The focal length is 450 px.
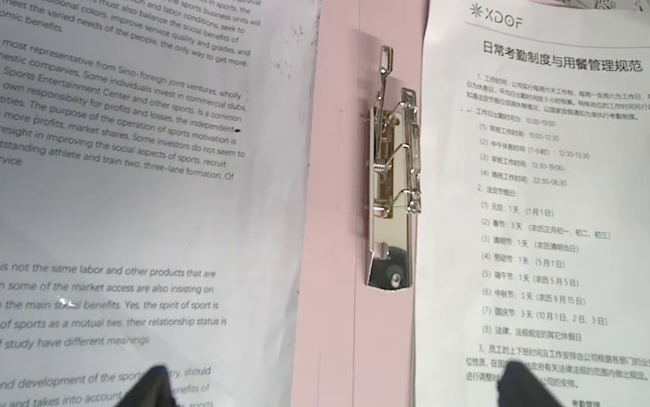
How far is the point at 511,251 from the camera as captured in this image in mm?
302

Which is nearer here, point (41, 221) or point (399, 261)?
point (41, 221)

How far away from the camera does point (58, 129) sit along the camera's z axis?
191 mm

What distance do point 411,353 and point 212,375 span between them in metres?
0.114

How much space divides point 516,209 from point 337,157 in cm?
13.3

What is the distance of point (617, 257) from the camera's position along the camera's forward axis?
1.024 ft

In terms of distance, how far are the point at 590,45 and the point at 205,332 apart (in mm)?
339

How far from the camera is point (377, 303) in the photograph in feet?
0.869

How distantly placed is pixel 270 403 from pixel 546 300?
0.186m

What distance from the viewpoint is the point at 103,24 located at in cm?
20.1

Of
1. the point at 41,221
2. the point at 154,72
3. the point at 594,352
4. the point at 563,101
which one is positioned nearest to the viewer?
the point at 41,221

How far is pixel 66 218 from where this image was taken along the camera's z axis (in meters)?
0.191

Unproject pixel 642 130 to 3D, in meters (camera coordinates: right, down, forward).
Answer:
(0.235, -0.051, 0.327)

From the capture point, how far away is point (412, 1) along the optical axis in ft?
0.983

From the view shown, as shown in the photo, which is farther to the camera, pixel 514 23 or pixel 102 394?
pixel 514 23

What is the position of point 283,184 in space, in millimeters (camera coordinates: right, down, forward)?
(-21, -11, 236)

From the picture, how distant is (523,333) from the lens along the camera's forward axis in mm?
299
